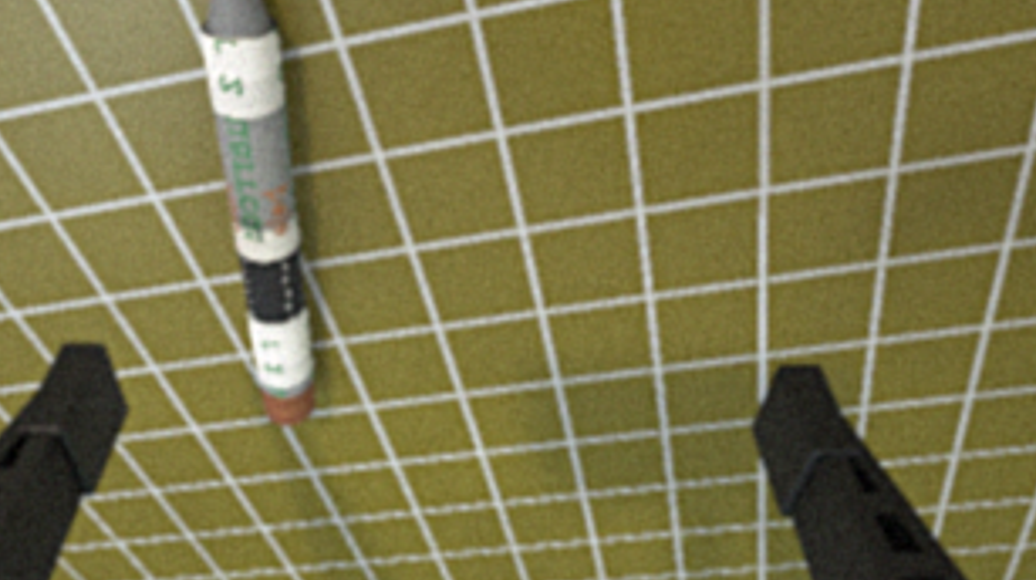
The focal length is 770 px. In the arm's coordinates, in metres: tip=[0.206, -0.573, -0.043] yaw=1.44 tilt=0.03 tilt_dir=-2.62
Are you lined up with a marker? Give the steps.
Marker: at (258, 183)
Going straight down, the gripper lands at: (449, 242)
Offset right in the image: about -0.033 m
Offset up in the image: about 0.021 m
Image right, in the arm's axes = (cos(yaw), sin(yaw)) = (cos(1.44), sin(1.44)) = (0.130, 0.991)
Image up, in the arm's axes = (-sin(yaw), cos(yaw)) = (-0.991, 0.130)
Move = offset right * image right + offset up * image up = -0.033 * (0.130, 0.991) + 0.021 * (-0.991, 0.130) = (-0.025, -0.030) m
New position = tip + move = (0.206, -0.573) + (-0.025, -0.030) = (0.181, -0.603) m
Distance to move = sqrt((-0.025)^2 + (-0.030)^2) = 0.039 m
Lined up (within 0.02 m)? 0.039 >= 0.02, so no
